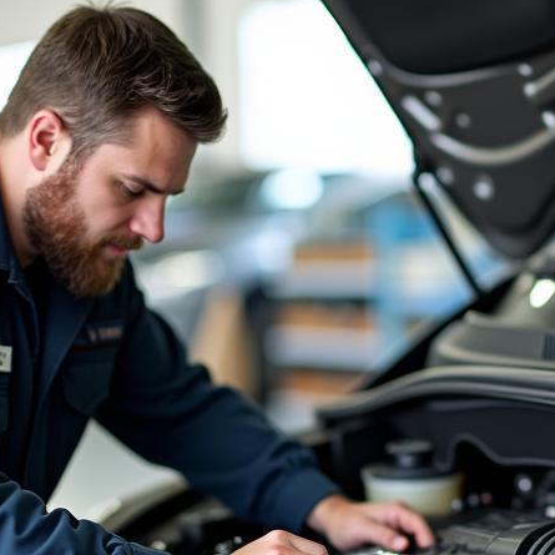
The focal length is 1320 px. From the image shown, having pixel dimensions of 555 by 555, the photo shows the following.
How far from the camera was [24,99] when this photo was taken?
1.71 meters

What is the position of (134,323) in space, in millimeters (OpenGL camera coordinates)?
(-212, -69, -1974)

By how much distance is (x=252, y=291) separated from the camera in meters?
6.86

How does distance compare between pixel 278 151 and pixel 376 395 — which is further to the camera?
pixel 278 151

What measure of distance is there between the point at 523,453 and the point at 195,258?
208 inches

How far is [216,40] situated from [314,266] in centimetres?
503

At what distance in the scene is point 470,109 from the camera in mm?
1999

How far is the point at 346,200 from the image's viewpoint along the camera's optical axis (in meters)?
7.25

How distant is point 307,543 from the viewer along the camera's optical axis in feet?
4.64

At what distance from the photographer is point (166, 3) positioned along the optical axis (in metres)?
11.4

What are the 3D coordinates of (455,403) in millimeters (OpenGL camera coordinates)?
(240, -169, -1758)

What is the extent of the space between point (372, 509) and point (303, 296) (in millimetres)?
4883

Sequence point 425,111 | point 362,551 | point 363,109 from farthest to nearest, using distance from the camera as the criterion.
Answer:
1. point 363,109
2. point 425,111
3. point 362,551

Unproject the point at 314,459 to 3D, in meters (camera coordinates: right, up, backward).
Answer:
(0.05, -0.27, -1.94)

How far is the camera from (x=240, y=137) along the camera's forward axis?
11.3 metres

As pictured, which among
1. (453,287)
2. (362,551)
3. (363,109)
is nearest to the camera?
(362,551)

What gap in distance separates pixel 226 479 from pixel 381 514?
287 millimetres

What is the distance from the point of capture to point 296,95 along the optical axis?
10717mm

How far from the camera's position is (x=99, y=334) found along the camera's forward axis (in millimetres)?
1820

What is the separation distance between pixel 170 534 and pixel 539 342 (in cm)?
59

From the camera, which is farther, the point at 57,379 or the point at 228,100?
the point at 228,100

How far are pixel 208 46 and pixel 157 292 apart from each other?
16.6 feet

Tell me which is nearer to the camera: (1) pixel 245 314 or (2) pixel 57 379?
(2) pixel 57 379
